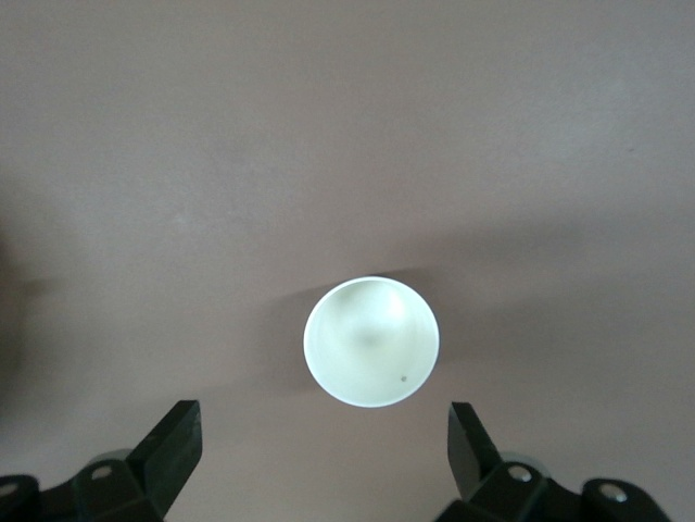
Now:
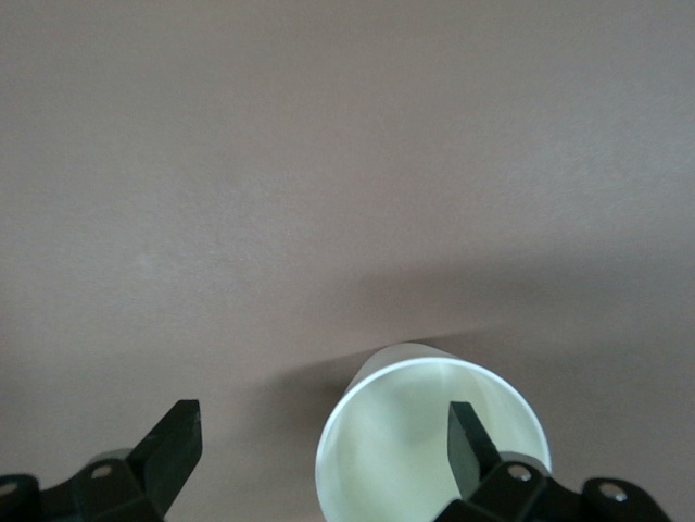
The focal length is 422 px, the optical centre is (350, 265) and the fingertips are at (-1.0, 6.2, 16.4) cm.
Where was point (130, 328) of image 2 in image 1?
[172, 267]
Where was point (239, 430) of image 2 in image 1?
[249, 335]
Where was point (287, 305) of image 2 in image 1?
[283, 250]
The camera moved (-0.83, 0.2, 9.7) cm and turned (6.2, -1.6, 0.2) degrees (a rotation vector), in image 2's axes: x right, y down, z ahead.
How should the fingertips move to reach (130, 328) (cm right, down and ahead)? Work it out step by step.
In image 1: (172, 267)
Lens distortion: small
Corrected for the turn = (172, 267) rotated by (-6.2, 1.6, -0.2) degrees = (185, 313)
Disparity in x = 185 - 130 = 55 px
Pixels from centre = 185 - 350 = -165 px
Depth = (focal length * move right - pixels from centre * move ahead) / disparity = (422 * (-0.83) - (-165) * 9.7) / 55 = (-350.26 - (-1600.5)) / 55 = 1250.24 / 55 = 22.7 cm
Right of the camera = (x - centre x) * depth / focal length = (130 - 350) * 22.7 / 422 = -11.8 cm
Down from the camera = (y - centre y) * depth / focal length = (328 - 265) * 22.7 / 422 = 3.4 cm
Offset = (right, down, depth) - fingertips = (-11.8, 3.4, 22.7) - (-1.0, 6.2, 16.4) = (-10.8, -2.8, 6.3) cm
Is that point where the fingertips would close? no
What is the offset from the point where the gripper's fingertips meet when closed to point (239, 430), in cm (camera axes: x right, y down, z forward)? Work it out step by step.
In image 1: (249, 335)
Lens distortion: small
Corrected for the turn = (249, 335) rotated by (-6.2, 1.6, -0.2) degrees = (259, 383)
Disparity in y = 383 - 430 = -47 px
Pixels from centre = 383 - 265 = 118 px
Depth = (focal length * move down - pixels from centre * move ahead) / disparity = (422 * 0.2 - 118 * 9.7) / (-47) = (84.4 - 1144.6) / (-47) = -1060.2 / (-47) = 22.6 cm
Right of the camera = (x - centre x) * depth / focal length = (239 - 350) * 22.6 / 422 = -5.9 cm
Down from the camera = (y - centre y) * depth / focal length = (430 - 265) * 22.6 / 422 = 8.8 cm
Offset = (right, down, depth) - fingertips = (-5.9, 8.8, 22.6) - (-1.0, 6.2, 16.4) = (-4.9, 2.6, 6.2) cm
Is that point where the fingertips would close? no
